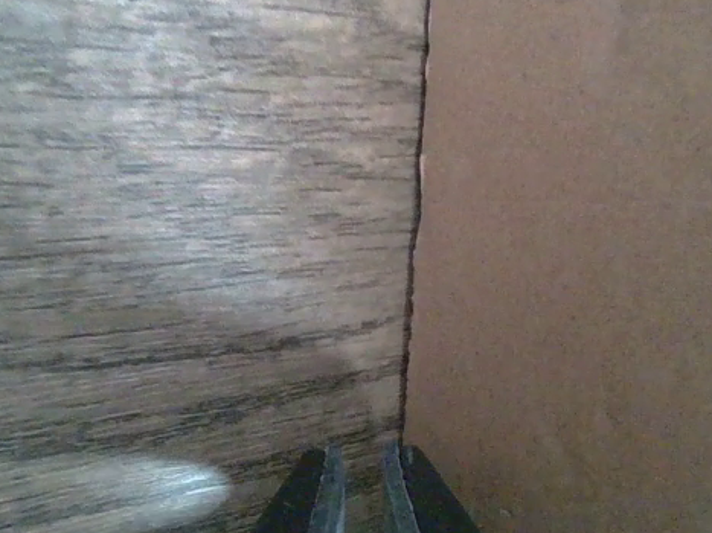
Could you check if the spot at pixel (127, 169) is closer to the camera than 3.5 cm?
No

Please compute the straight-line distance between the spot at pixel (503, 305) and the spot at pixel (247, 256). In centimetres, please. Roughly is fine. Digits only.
4

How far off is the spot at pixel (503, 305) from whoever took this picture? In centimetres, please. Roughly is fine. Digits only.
8

